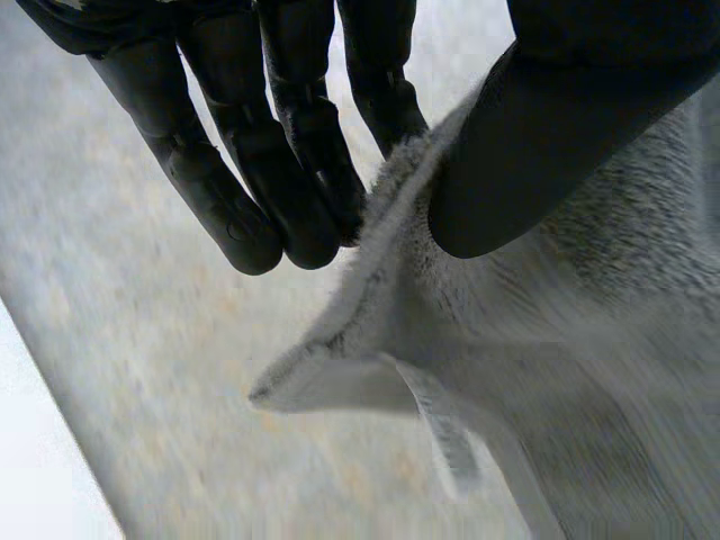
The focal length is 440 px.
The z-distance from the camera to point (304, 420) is 534 millimeters.
